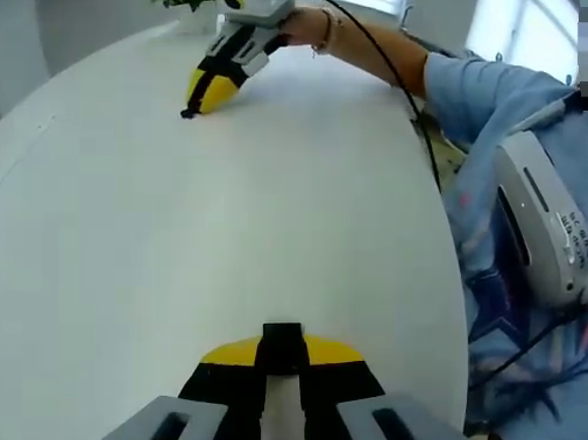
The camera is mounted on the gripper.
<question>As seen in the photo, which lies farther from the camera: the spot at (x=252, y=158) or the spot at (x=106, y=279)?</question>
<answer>The spot at (x=252, y=158).</answer>
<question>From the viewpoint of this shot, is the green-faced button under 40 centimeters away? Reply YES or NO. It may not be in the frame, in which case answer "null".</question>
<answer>null</answer>
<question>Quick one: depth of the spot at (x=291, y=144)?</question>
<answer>Around 22.7 centimeters.</answer>
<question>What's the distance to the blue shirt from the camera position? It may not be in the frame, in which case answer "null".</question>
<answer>Around 20.4 centimeters.</answer>
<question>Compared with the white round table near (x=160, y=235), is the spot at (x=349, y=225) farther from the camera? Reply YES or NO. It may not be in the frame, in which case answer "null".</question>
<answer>YES.</answer>
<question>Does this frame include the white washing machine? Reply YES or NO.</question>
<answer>NO.</answer>
